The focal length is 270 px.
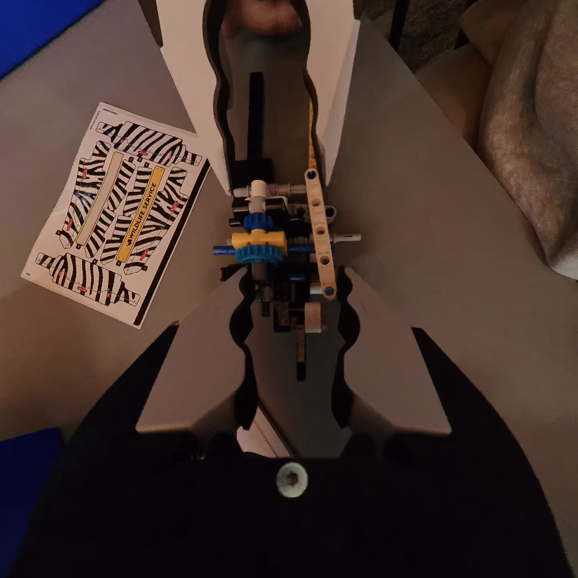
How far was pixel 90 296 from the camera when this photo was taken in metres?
0.19

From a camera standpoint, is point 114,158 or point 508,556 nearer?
point 508,556

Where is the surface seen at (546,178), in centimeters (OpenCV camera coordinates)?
(15.3, -6.5, 15.5)

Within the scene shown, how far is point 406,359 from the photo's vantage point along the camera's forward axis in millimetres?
79

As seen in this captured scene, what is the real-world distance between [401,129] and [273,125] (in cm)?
8.8

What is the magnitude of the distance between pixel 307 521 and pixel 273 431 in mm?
125

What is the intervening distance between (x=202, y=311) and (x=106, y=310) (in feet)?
0.43

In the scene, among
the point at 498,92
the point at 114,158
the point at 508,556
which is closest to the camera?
the point at 508,556

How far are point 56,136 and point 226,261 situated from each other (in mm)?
175

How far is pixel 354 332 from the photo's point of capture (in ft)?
0.31

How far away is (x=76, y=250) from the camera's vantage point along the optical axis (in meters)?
0.20

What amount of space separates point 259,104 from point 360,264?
133 mm

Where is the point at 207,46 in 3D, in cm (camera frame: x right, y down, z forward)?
(-3.5, -10.3, 11.9)

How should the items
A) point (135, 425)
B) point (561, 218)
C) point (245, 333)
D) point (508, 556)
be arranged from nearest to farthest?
point (508, 556)
point (135, 425)
point (245, 333)
point (561, 218)

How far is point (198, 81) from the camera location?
12.4cm

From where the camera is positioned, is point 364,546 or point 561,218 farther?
point 561,218

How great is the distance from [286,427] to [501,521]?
0.426 feet

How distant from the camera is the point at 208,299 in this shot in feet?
0.36

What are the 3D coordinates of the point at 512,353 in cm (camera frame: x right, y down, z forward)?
(13.0, 3.8, 14.8)

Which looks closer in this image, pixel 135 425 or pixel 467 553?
pixel 467 553

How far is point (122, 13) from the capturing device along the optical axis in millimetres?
227

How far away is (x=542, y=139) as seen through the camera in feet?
0.55

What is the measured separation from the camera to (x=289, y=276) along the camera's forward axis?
0.443 feet
